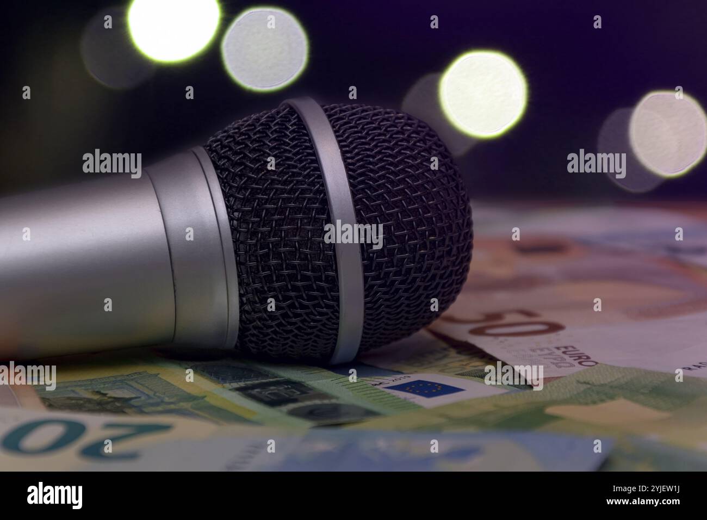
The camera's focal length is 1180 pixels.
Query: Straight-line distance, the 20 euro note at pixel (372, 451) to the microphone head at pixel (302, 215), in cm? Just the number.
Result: 5.2
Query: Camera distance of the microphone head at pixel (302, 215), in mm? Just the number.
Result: 231
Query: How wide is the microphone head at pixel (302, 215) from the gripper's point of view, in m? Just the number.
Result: 0.050
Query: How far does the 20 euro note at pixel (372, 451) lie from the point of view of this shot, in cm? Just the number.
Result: 20.2
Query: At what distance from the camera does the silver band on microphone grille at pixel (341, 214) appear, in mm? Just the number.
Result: 228
